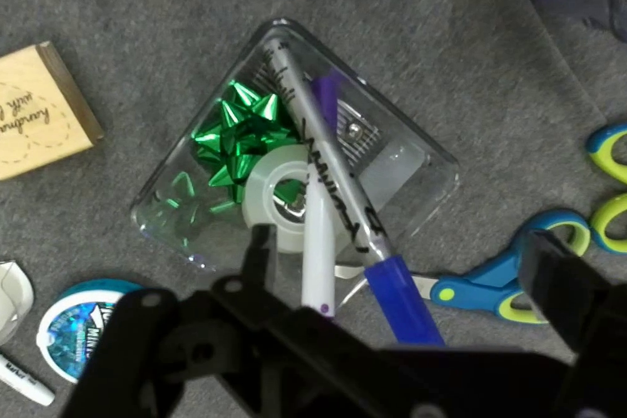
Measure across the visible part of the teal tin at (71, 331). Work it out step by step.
Physical size ≈ 6.6 cm
Endpoints: (48, 364), (109, 278)
Size in the image = sqrt((109 - 48)^2 + (364 - 278)^2) = 105 px
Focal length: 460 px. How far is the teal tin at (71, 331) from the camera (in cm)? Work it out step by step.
Depth = focal length * physical size / size in the image = 460 * 6.6 / 105 = 28.9 cm
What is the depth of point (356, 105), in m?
0.252
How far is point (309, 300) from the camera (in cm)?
20.0
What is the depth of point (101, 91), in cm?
23.8
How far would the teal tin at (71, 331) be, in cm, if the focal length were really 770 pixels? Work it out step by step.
Depth = focal length * physical size / size in the image = 770 * 6.6 / 105 = 48.4 cm
